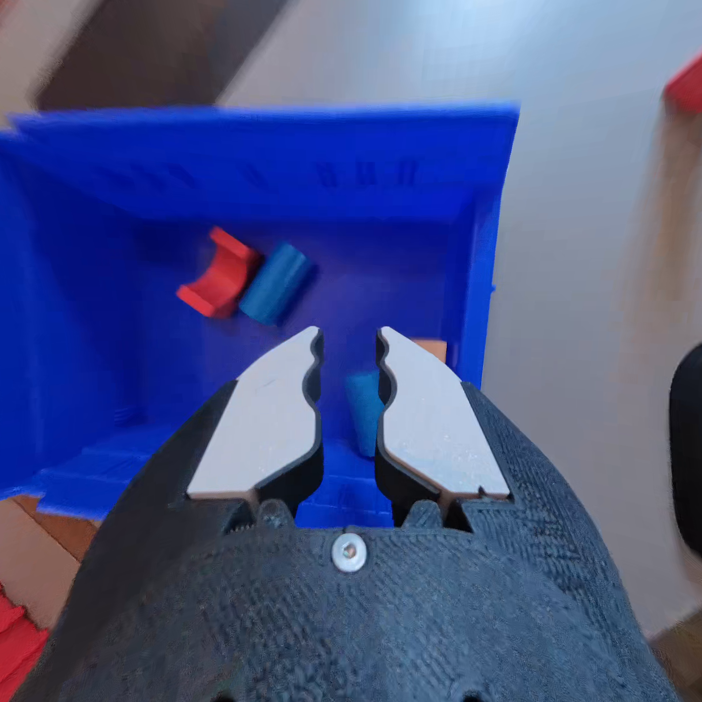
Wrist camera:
Between point x=487, y=286 and the blue bin @ x=265, y=152, what's the distance (inches)? Reply in plain English.
Straight-line distance, point x=487, y=286 to the blue bin @ x=265, y=152: 5.8 inches.
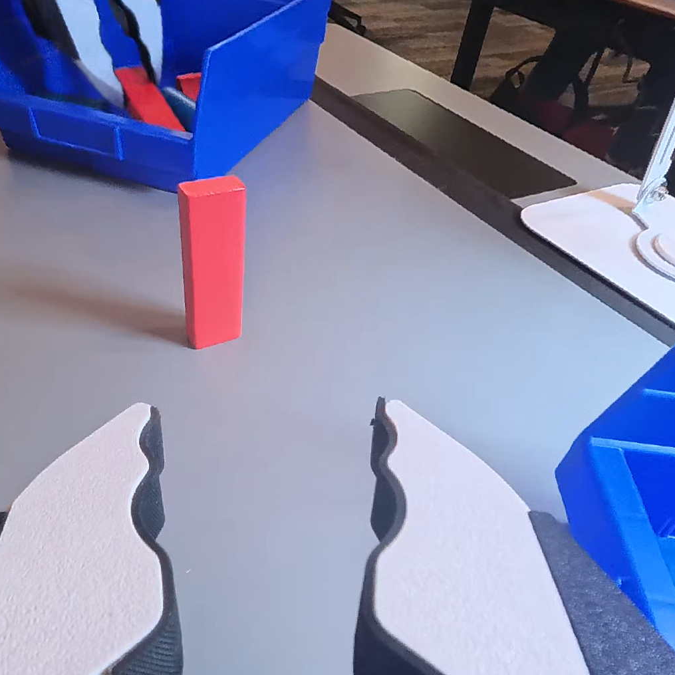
Between the white stand @ x=668, y=245 and the red block @ x=149, y=100, what's the distance (inches)? Reply in plain English.
Straight-line distance, the white stand @ x=668, y=245 to the red block @ x=149, y=100: 16.6 inches.
